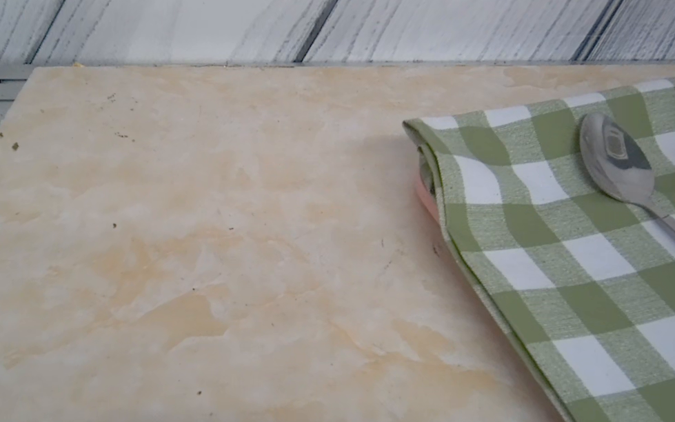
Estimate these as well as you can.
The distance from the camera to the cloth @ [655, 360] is 20.0 centimetres.
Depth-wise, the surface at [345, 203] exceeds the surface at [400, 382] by 7.3 centimetres.
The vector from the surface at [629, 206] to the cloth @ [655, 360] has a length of 8.4 centimetres.
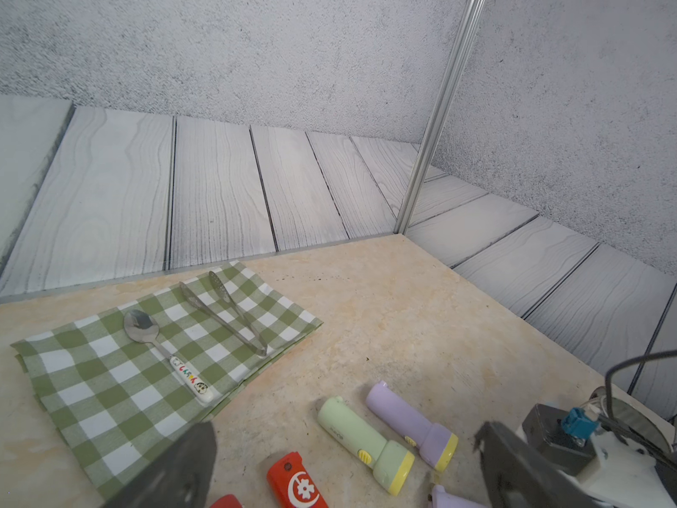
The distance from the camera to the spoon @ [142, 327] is 38.1 centimetres.
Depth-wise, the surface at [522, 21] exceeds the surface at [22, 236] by 26.0 centimetres.
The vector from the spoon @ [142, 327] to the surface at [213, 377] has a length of 12.2 centimetres.
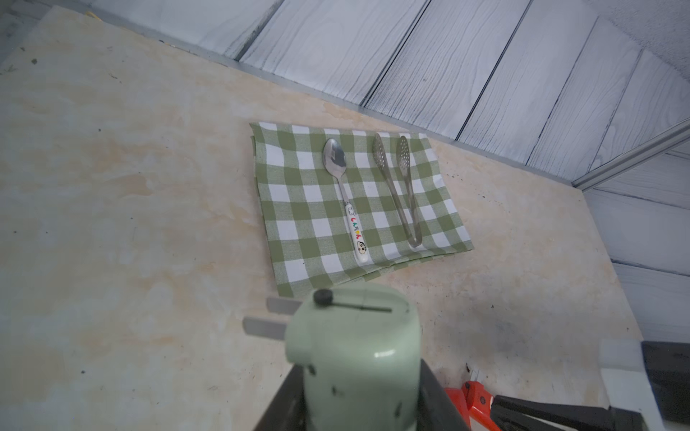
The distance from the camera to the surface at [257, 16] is 32.7 centimetres.
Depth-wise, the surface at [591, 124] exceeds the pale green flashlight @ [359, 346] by 44.5 centimetres.
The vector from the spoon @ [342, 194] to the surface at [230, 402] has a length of 25.3 centimetres.
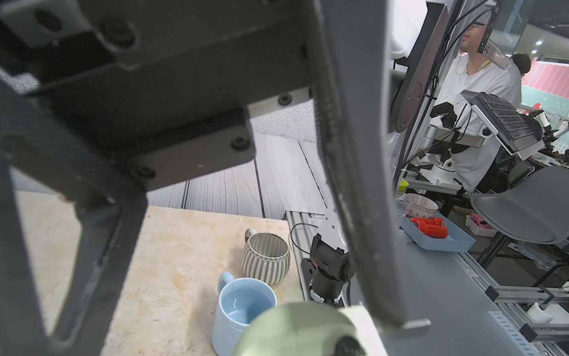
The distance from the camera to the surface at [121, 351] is 37.1 centimetres.
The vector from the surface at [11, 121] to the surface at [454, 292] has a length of 80.4 centimetres.
